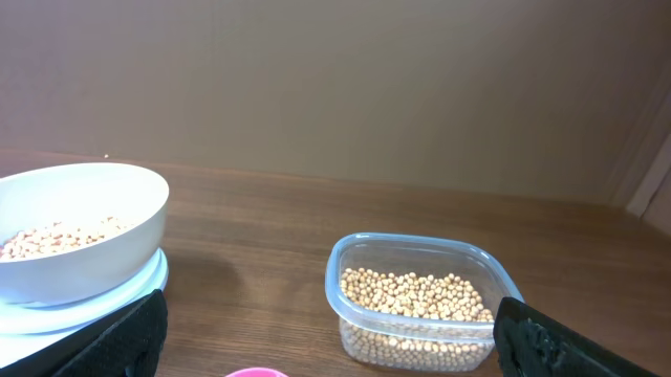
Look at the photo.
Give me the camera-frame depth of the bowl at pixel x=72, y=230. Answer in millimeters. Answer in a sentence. In this image, the depth of the bowl at pixel x=72, y=230 is roughly 327 mm.
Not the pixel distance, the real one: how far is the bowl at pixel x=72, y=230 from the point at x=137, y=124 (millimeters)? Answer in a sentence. As the crow flies, the bowl at pixel x=72, y=230 to the point at x=137, y=124 is 335 mm.
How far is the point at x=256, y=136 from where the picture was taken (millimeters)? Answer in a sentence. Looking through the camera, the point at x=256, y=136 is about 610 mm away.
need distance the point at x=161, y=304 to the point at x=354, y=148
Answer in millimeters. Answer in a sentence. The point at x=354, y=148 lies at a distance from the point at x=161, y=304 of about 540 mm.
